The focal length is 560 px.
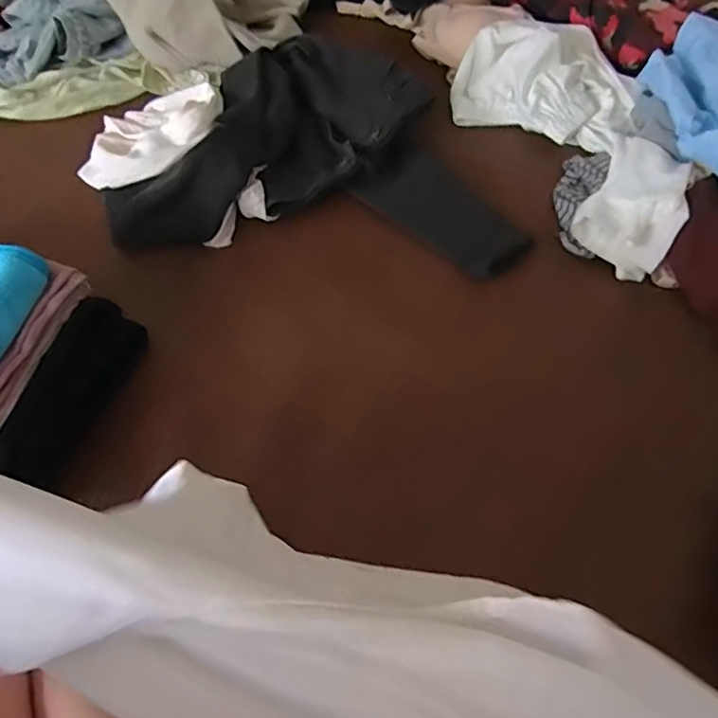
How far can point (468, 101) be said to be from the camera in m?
0.935

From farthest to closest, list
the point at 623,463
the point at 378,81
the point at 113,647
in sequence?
the point at 378,81 > the point at 623,463 > the point at 113,647

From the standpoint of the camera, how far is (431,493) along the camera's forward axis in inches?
29.27

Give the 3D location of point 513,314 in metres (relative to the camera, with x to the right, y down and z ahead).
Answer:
(0.211, -0.060, 0.756)

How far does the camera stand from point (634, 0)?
99.7cm

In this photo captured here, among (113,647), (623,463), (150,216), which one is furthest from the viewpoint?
(150,216)

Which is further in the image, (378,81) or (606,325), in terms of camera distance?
(378,81)

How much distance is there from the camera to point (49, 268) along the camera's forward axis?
55.7 centimetres

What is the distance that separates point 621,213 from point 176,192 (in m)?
0.570

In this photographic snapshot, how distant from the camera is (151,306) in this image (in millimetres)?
742

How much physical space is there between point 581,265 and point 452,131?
0.293 meters

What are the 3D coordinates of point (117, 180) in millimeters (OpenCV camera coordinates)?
(-334, -248, 770)

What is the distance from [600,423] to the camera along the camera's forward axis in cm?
69.8

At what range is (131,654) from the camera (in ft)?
0.932

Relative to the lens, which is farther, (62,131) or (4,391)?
(62,131)

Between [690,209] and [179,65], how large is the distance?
828 mm

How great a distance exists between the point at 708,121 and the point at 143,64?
88.9 centimetres

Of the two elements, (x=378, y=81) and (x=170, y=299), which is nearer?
(x=170, y=299)

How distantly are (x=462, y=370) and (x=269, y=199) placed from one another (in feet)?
1.167

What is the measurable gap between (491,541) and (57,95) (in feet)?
3.231

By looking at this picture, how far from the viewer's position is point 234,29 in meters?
0.934

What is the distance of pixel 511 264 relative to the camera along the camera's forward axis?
75.3cm

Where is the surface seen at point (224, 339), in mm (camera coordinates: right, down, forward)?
(-172, -25, 706)
